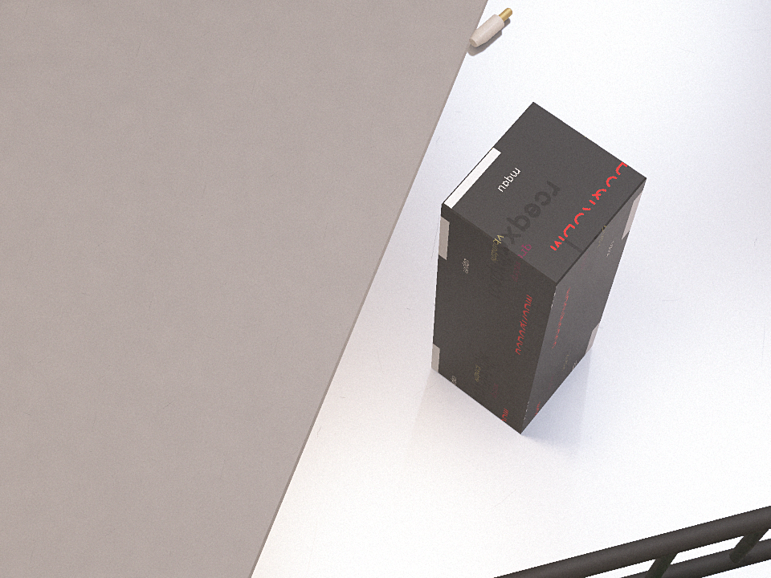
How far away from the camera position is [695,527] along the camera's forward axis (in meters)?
0.711

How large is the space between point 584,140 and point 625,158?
0.234 m

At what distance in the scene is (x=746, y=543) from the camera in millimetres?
753

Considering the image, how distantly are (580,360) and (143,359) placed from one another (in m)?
0.954

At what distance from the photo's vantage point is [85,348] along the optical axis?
1.719m

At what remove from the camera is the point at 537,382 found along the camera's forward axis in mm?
765

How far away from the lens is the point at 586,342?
0.822 m

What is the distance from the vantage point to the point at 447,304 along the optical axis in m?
0.751

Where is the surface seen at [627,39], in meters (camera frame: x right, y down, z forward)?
(0.152, -0.157, 0.935)

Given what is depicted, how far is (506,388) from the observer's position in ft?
2.579

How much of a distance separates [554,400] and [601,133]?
0.176m

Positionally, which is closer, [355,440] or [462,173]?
[355,440]

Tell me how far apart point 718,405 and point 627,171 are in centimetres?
22.0

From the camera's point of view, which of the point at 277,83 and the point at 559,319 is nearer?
the point at 559,319

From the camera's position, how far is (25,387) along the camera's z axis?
1.700 m

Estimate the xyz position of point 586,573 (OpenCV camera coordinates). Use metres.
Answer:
(0.095, 0.135, 0.704)

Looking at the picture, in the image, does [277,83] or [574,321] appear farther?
[277,83]
